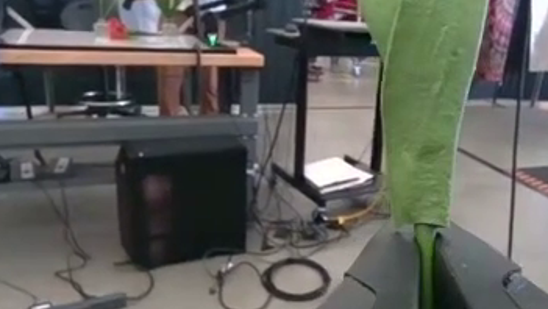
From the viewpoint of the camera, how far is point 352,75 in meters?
5.062

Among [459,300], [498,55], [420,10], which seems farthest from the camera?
[498,55]

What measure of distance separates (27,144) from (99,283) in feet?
2.102

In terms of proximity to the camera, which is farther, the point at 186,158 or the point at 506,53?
the point at 506,53

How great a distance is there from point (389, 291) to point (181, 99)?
228.6cm

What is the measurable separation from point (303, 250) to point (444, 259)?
7.428ft

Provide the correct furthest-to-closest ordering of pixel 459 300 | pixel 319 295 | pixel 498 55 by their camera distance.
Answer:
pixel 498 55, pixel 319 295, pixel 459 300

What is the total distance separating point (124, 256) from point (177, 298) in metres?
0.417

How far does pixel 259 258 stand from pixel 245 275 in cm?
15.3

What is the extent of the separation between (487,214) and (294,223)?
1.109 m

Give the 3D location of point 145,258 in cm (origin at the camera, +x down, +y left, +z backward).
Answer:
(41.1, 49.3, -212.1)

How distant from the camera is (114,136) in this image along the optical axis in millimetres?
2224

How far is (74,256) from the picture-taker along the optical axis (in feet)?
7.406

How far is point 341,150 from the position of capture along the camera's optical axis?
3.366m

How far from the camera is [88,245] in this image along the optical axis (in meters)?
2.350

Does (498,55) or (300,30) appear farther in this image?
(498,55)

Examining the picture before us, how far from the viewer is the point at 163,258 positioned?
7.020 ft

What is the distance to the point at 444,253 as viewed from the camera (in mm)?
78

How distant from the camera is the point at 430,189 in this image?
9.5 cm

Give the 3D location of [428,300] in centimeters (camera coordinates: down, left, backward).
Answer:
(2.5, -2.6, -8.4)

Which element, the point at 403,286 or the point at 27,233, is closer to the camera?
the point at 403,286

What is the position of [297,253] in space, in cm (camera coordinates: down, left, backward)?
(44.0, -11.0, -226.5)

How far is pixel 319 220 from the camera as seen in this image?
2510 mm
